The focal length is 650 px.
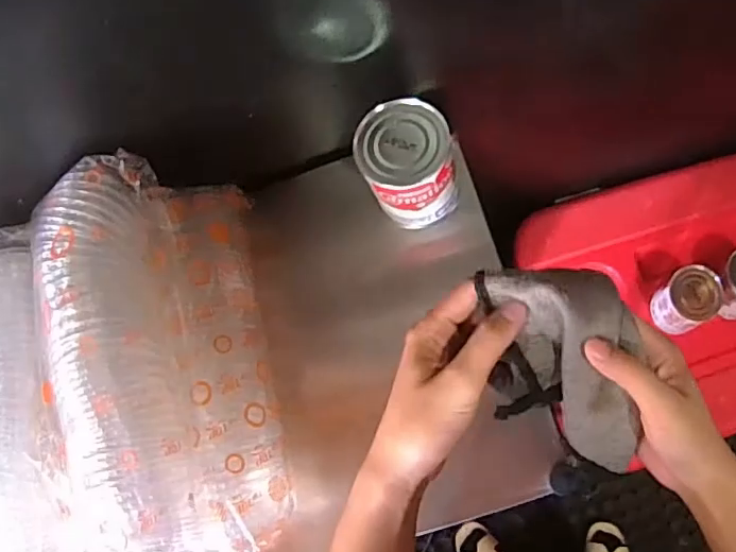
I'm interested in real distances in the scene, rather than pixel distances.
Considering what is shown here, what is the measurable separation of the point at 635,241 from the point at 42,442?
0.779 meters

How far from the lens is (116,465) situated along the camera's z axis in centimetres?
39.7

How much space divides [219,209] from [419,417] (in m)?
0.295

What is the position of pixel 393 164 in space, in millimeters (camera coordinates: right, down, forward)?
(18, -84, 492)

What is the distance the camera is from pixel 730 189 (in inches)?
34.30

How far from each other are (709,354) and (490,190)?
0.386 meters

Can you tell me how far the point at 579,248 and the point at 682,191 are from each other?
0.191m

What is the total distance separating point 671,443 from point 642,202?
647mm

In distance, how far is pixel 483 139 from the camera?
2.359 ft

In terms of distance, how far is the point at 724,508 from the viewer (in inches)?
12.36

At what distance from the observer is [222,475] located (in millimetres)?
469

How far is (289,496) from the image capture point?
0.503m

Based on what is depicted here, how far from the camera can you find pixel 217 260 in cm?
52.3

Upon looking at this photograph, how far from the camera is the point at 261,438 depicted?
50.1 cm

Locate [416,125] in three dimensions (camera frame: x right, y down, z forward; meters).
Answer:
(0.034, -0.115, 0.488)

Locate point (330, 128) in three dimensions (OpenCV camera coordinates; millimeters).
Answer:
(-37, -135, 588)

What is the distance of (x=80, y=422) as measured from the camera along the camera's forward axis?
16.00 inches
